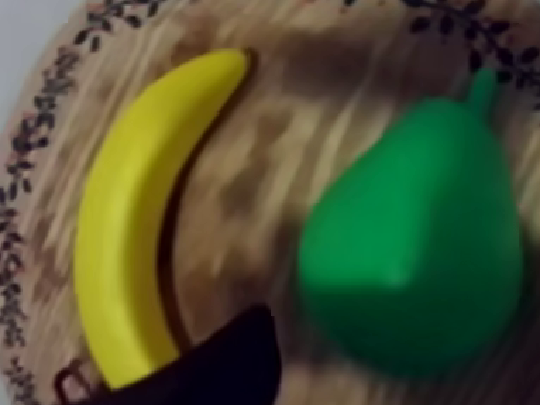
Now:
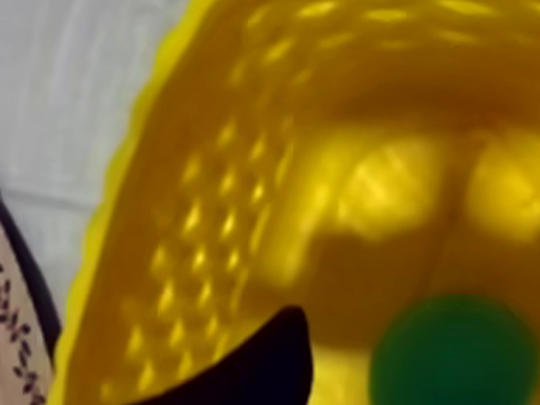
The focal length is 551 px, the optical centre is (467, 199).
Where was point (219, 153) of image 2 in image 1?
out of view
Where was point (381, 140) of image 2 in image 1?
out of view
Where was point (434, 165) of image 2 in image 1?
out of view
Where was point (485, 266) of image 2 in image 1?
out of view
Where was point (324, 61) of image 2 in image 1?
out of view
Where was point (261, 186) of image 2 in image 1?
out of view
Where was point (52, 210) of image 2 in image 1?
out of view
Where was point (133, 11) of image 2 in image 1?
out of view
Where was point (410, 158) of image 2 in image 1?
out of view
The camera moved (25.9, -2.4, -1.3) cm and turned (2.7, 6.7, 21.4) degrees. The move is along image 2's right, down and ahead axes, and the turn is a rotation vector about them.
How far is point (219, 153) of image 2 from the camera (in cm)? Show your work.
In image 1: out of view, so can't triangulate
Depth by eye ≈ 15.9 cm
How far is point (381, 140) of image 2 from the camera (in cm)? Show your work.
In image 1: out of view, so can't triangulate
Depth by eye ≈ 21.8 cm
